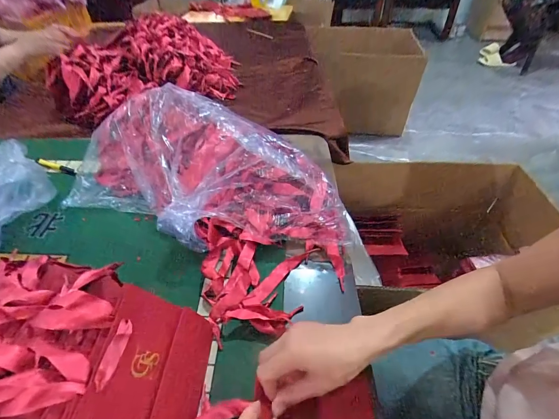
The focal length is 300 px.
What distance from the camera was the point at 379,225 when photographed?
0.813m

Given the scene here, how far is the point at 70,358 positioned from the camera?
10.80 inches

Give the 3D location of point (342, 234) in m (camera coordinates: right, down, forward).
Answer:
(0.097, 0.039, 0.452)

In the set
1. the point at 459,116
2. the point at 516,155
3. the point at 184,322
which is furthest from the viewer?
the point at 459,116

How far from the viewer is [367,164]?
0.776m

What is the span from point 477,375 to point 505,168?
553 mm

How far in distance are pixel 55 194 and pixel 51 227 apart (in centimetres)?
6.1

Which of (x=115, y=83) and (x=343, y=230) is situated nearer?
(x=343, y=230)

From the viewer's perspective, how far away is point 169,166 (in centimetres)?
49.0

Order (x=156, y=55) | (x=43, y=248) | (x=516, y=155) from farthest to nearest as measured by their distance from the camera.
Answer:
(x=516, y=155) → (x=156, y=55) → (x=43, y=248)

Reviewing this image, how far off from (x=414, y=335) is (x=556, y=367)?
4.97 inches

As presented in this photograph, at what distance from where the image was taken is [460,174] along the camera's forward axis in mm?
763

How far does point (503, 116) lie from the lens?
154.9 centimetres

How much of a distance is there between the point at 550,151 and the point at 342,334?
1.656 meters

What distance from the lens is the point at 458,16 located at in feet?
7.169

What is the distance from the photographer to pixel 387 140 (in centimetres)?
148.0

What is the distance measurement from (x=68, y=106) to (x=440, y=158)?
1.517m

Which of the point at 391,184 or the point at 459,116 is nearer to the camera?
the point at 391,184

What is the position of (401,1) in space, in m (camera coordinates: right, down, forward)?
(0.832, -1.416, 2.005)

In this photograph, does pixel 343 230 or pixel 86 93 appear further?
pixel 86 93

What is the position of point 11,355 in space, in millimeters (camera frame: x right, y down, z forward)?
(-258, 140, 284)

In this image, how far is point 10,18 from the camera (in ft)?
6.406

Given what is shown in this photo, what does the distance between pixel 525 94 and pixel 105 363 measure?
87.91 inches
